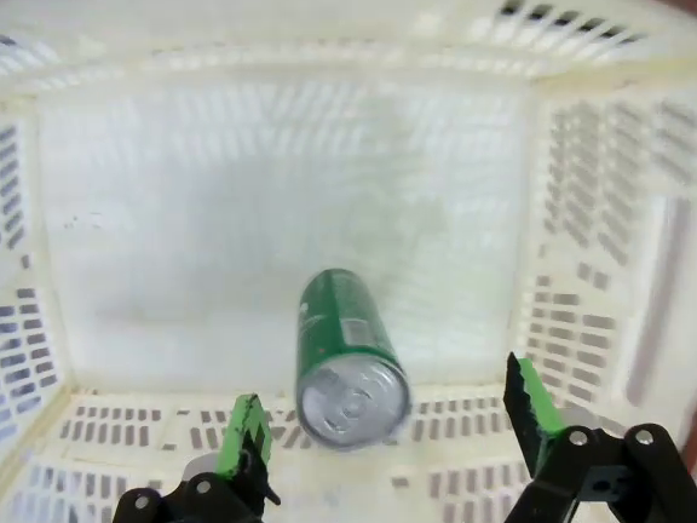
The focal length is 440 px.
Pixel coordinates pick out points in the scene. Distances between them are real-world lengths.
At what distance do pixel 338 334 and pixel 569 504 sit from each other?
13.9 centimetres

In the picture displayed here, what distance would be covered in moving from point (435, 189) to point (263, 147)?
11.8 cm

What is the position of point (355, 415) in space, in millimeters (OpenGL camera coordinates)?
(3, -68, -185)

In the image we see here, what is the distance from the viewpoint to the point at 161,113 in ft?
0.856

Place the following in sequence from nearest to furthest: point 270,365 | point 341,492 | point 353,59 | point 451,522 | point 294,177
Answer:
point 451,522, point 341,492, point 353,59, point 294,177, point 270,365

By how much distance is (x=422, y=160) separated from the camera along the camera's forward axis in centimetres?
28.4

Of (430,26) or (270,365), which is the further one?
(270,365)

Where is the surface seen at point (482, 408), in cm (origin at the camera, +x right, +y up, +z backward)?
(9.9, -10.8, -30.0)

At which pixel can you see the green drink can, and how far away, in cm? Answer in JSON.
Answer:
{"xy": [340, 344], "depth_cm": 19.0}

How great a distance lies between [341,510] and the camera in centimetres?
21.2

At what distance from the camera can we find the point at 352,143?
0.911 ft

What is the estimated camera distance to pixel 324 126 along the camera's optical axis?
27.3cm

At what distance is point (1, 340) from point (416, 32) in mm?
302

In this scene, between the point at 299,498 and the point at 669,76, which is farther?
the point at 299,498

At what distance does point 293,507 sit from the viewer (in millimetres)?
210

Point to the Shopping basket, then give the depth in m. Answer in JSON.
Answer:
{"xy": [599, 223], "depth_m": 0.213}

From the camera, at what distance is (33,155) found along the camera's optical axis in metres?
0.253

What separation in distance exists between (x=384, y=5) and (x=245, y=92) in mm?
142

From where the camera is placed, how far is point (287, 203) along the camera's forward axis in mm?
286
